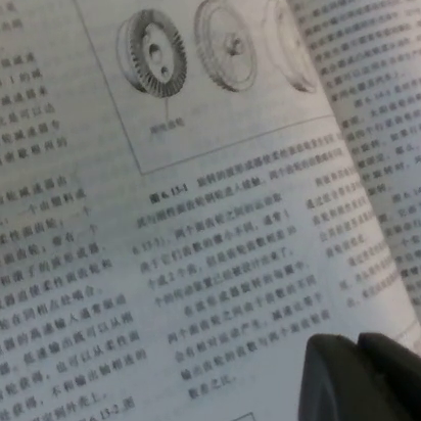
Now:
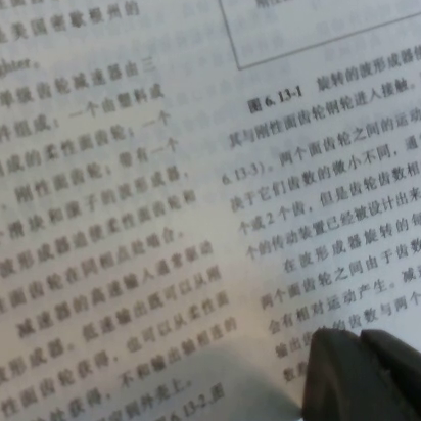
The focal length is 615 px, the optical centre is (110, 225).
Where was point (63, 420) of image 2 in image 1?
[9, 418]
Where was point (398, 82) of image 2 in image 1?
[253, 179]
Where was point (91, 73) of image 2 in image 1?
[32, 186]
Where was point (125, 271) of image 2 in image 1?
[55, 316]
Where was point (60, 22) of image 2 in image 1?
[11, 157]
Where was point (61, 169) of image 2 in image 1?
[10, 249]
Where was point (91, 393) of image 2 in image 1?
[29, 400]
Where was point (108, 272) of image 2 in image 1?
[43, 317]
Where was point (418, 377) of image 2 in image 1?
on the gripper
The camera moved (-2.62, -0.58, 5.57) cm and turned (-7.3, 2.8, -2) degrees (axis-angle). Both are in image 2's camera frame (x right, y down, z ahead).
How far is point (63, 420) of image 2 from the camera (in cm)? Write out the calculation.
Same point in image 1: (9, 418)
Lens distortion: small
With the camera's turn undone = (9, 418) rotated by (7.3, -2.8, 2) degrees = (-24, 332)
Parallax in y = 332 - 420 = -88 px
Pixels from centre = 332 - 225 = 107 px
Depth = (focal length * move down - pixels from centre * move ahead) / parallax = (615 * (-0.58) - 107 * 5.57) / (-88) = (-356.7 - 595.99) / (-88) = -952.69 / (-88) = 10.8 cm
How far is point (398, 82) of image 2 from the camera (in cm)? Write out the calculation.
Same point in image 1: (253, 179)
Lens distortion: too large to triangulate
Depth ~ 13.1 cm
